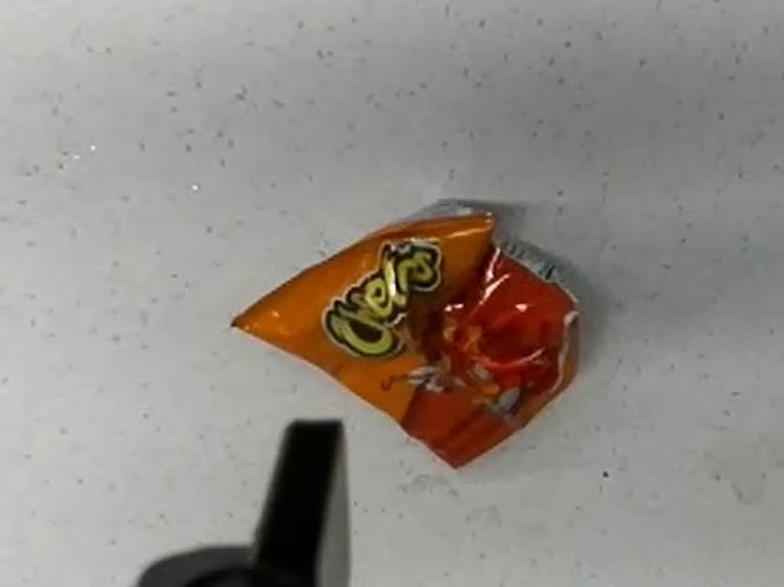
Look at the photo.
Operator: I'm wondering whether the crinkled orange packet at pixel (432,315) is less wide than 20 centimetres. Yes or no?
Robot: yes
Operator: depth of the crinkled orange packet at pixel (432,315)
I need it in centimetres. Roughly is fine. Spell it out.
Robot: fifty centimetres
